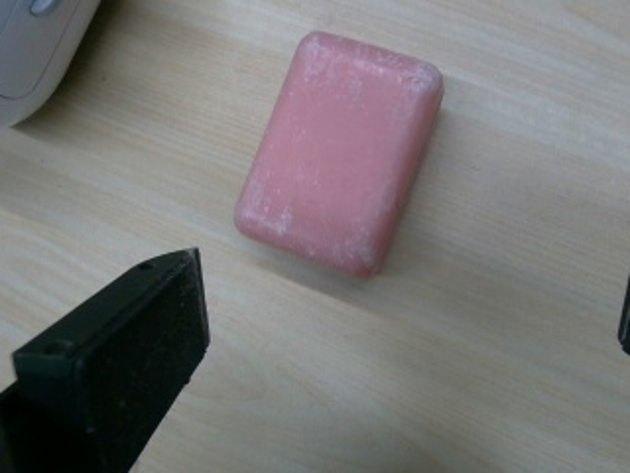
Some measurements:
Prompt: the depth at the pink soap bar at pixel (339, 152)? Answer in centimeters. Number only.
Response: 14.1

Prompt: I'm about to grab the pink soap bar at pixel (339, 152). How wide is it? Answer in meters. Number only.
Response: 0.052

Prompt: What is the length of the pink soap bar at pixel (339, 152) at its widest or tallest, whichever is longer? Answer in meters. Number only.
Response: 0.074

